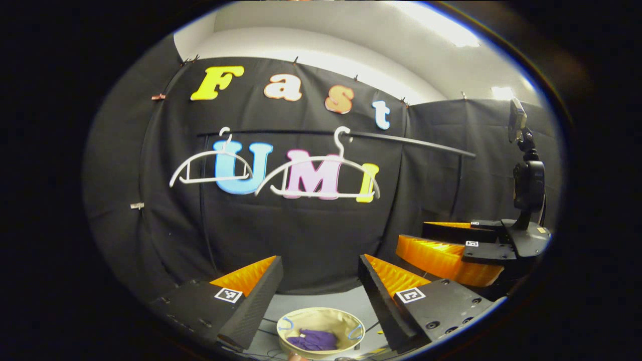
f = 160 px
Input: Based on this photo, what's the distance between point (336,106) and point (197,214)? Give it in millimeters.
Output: The direct distance between point (336,106) and point (197,214) works out to 1156 mm.
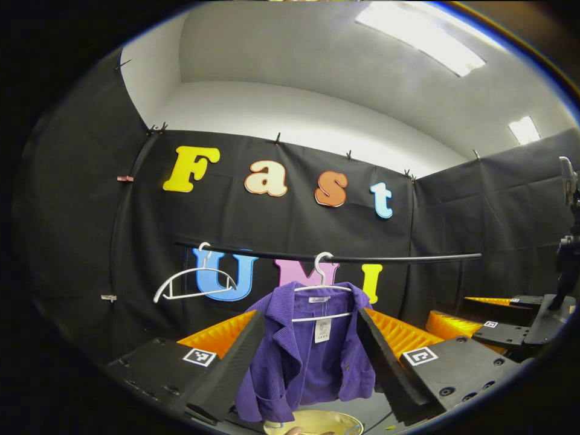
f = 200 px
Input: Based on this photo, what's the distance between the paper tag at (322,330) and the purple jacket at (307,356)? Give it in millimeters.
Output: The direct distance between the paper tag at (322,330) and the purple jacket at (307,356) works out to 104 mm.
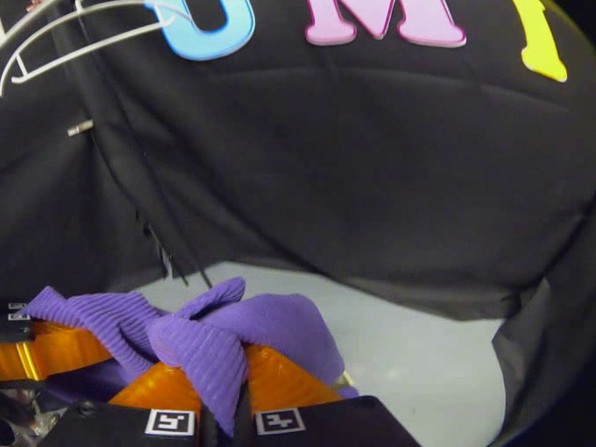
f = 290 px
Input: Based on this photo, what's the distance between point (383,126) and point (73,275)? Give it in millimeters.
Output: The direct distance between point (383,126) and point (73,275) works out to 1196 mm.
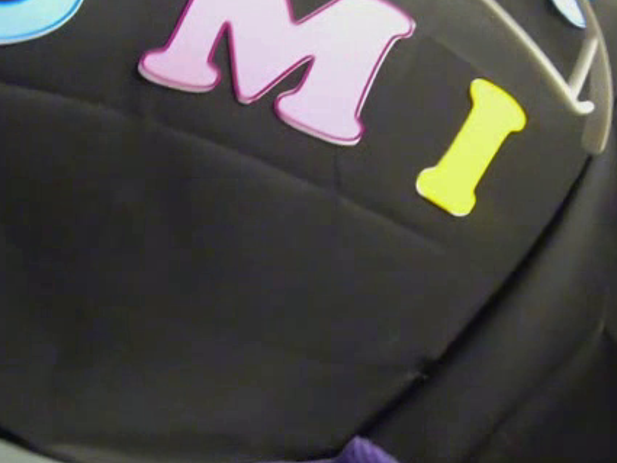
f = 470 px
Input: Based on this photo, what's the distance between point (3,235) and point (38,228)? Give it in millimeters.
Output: The direct distance between point (3,235) and point (38,228) works out to 59 mm.
